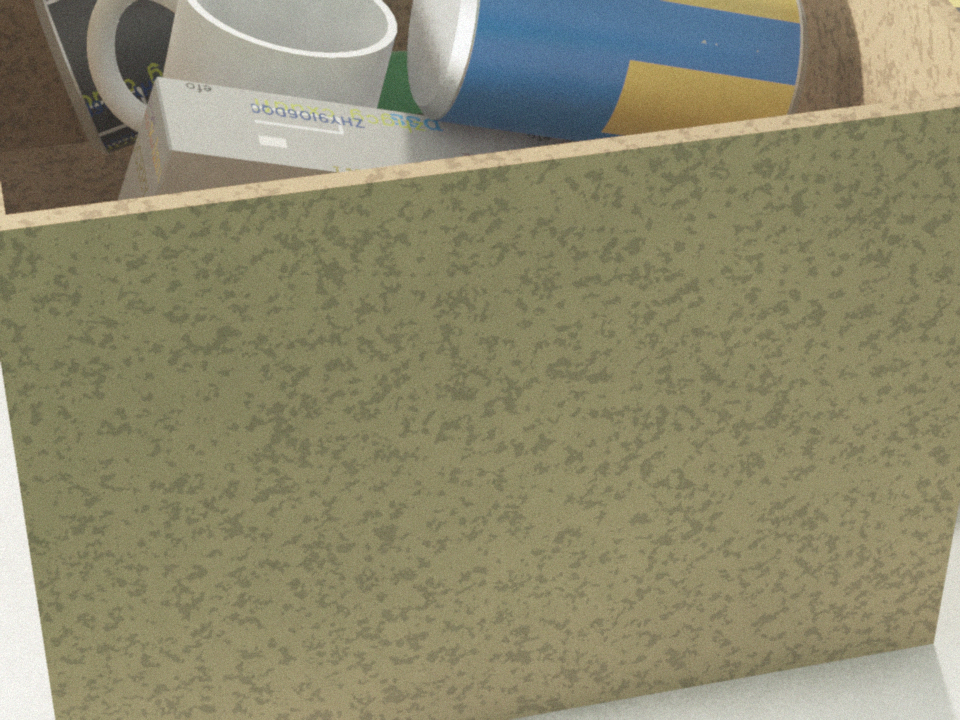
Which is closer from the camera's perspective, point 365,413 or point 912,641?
point 365,413

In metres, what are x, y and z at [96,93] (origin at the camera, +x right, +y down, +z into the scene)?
(-0.151, -0.105, 0.892)

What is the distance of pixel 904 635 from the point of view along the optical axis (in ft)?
2.568

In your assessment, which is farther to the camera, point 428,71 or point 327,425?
point 428,71

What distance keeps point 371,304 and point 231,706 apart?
15.8 cm

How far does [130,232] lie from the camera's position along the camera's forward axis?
1.994ft

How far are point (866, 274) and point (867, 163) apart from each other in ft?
0.132

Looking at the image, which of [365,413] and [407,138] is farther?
[407,138]

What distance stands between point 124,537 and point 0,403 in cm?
23.9

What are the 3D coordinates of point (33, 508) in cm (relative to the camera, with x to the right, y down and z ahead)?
(-12.9, 4.3, 65.6)

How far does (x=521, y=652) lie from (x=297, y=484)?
11.2 centimetres

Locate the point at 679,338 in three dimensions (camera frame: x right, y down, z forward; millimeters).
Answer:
(60, -6, 677)

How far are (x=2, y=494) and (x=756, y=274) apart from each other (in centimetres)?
32.5

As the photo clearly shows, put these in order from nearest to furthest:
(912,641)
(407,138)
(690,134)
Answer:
(690,134), (407,138), (912,641)

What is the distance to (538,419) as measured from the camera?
0.683 meters

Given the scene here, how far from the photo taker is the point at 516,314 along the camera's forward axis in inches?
25.85

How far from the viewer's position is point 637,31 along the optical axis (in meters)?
0.731

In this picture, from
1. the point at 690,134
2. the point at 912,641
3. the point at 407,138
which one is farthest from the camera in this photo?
the point at 912,641

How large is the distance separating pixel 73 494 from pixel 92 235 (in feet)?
0.294

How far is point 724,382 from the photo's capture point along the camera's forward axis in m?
0.692

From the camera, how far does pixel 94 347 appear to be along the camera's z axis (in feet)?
2.057

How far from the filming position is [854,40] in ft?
2.502

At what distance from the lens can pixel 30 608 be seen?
2.624 feet
